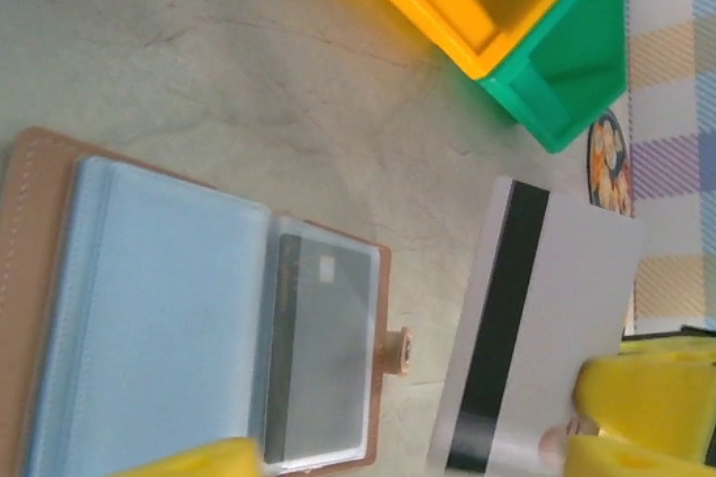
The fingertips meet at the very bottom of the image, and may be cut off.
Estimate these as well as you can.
Is the yellow bin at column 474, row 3 within 0.046 m of the gripper's line of approach? Answer: No
How much further along its pointing direction must the tool tip go to reach the level of the yellow bin? Answer: It's 0.216 m.
